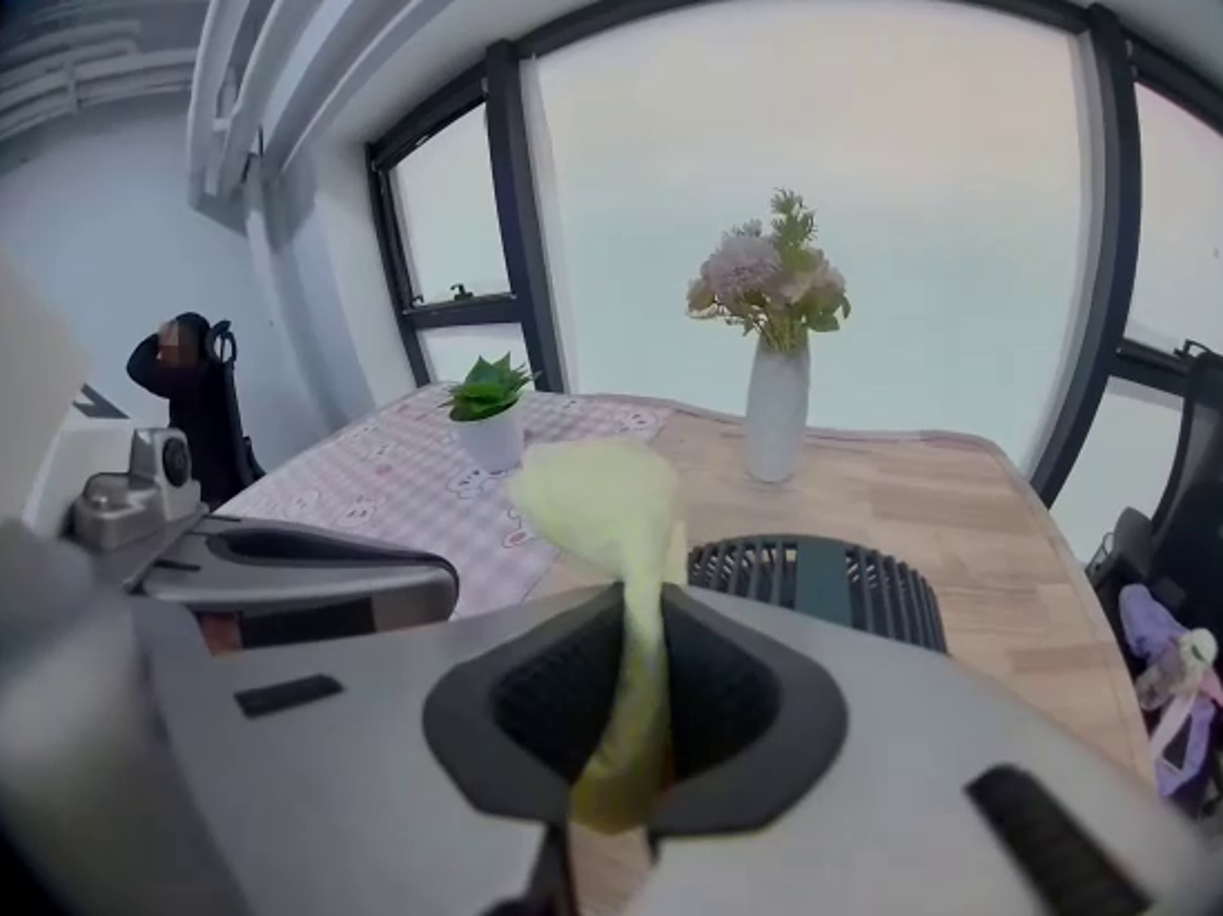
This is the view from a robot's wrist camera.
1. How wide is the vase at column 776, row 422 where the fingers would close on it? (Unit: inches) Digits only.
2.7
